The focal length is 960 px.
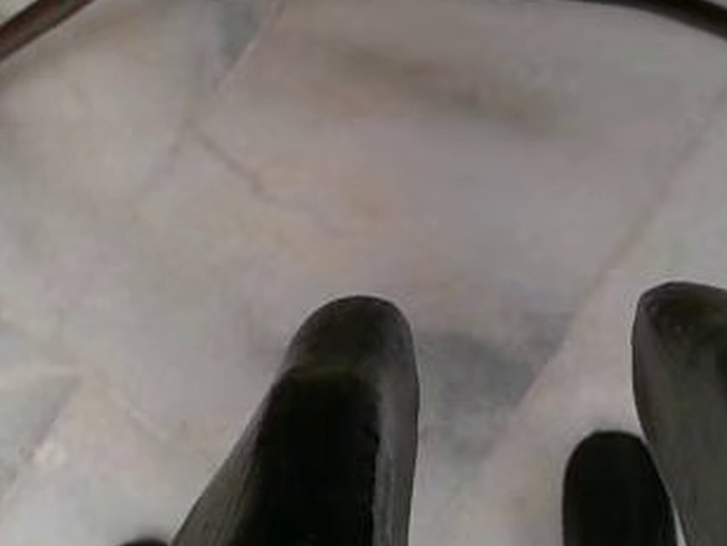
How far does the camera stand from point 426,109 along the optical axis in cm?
70.1

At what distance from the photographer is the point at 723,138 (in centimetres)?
65.8

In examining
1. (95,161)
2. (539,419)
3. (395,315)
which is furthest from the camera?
(95,161)

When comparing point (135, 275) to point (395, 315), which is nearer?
point (395, 315)

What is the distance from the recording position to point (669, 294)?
3.91 inches

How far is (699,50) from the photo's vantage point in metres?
0.670

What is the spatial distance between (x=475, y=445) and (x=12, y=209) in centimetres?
39.2

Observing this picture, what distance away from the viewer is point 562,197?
67.1 centimetres

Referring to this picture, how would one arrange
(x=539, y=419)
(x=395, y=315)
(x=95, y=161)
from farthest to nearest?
1. (x=95, y=161)
2. (x=539, y=419)
3. (x=395, y=315)

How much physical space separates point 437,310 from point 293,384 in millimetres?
600

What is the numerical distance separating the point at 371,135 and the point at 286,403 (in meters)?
0.640

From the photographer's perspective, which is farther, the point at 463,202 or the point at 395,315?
the point at 463,202

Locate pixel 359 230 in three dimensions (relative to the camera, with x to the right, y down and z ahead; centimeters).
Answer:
(-0.1, -3.0, 69.5)

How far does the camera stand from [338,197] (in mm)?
702

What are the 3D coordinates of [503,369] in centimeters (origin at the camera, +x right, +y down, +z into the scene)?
(9.7, 6.7, 66.0)

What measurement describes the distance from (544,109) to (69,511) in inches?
17.35

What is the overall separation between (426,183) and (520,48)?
122 mm

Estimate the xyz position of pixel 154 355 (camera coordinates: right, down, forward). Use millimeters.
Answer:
(-149, 60, 710)

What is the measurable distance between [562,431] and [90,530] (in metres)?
0.336

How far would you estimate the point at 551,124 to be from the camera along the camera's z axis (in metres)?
0.681

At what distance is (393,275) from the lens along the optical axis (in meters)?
0.685

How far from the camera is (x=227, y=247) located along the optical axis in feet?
2.338

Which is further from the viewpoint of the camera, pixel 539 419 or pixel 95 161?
pixel 95 161
